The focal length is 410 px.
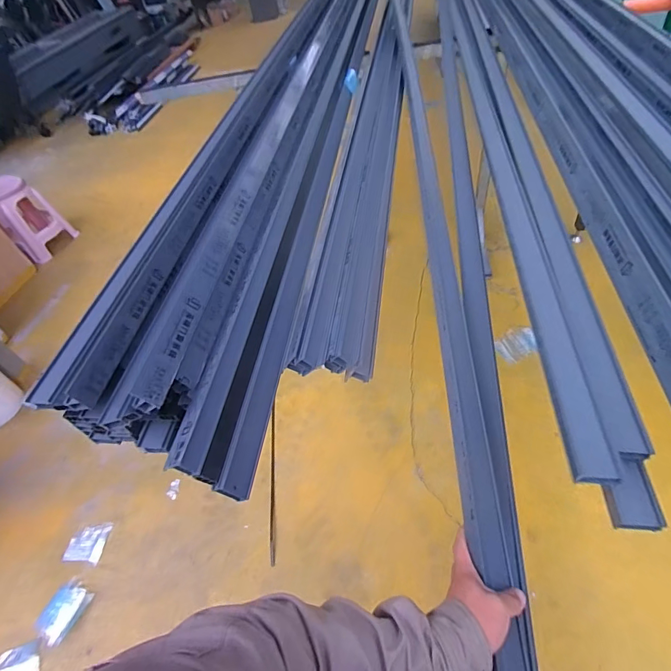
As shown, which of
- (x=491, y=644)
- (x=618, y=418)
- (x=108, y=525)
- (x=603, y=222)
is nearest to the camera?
(x=491, y=644)

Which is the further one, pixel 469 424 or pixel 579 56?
pixel 579 56

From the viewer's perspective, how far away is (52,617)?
4.510 feet

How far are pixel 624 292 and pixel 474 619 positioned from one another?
49.6 centimetres

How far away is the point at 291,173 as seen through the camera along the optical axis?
0.983m

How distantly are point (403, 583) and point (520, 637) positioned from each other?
3.149 ft

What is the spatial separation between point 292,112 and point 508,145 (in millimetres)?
570

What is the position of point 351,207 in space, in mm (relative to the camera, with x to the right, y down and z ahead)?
(36, -294, 942)

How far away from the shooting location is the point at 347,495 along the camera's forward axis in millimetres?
1609

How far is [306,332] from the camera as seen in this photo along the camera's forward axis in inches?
27.34

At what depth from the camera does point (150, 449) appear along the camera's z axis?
2.017 ft

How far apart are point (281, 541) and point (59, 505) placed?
3.187ft

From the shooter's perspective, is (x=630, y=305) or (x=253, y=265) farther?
(x=253, y=265)

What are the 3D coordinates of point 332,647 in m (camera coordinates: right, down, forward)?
(-0.003, 0.292, 0.384)

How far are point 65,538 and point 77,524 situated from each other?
0.057 metres

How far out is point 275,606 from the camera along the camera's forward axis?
397mm

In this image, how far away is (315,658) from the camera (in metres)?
0.372

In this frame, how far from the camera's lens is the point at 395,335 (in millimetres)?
2110

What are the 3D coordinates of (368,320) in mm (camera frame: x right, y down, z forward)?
(57, -26, 704)

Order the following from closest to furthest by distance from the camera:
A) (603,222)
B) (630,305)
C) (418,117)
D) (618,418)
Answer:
(618,418) < (630,305) < (603,222) < (418,117)

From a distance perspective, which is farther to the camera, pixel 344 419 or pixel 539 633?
pixel 344 419

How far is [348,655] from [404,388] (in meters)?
1.532

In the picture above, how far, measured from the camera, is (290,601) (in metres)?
0.420
